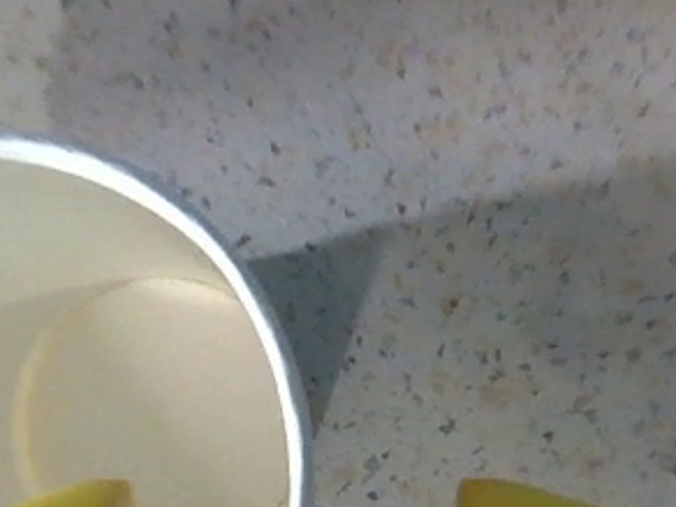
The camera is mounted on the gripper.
What's the straight distance from the point at x=563, y=436 over to the point at x=24, y=130, in centimetres?
=> approx. 13.8 cm
Can you measure the point at x=288, y=47 to the point at x=559, y=311, in centimetres?
=> approx. 8.3 cm
Does the point at x=563, y=436 fall at a range of less than 32 cm from the camera?
=> yes
Give the depth of the point at x=383, y=403 relative to the camera. Answer in centimetres.
=> approx. 19.5 cm
So is the point at x=586, y=47 further from the camera than 31 cm, would you say?
=> no
What's the range from the camera to the point at x=559, y=311, in centimetres?
=> approx. 19.3 cm
